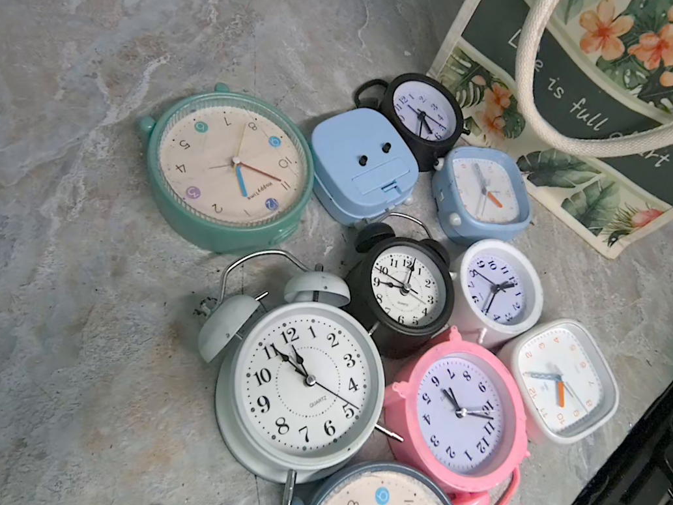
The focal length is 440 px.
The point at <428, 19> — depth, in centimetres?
That's 55.7cm.
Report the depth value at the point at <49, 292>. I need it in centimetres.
About 32.0cm.
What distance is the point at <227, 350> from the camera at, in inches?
I'd say 12.2in.
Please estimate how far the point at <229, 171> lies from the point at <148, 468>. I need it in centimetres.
Roughly 20.5cm.
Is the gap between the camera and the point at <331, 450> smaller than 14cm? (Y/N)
N
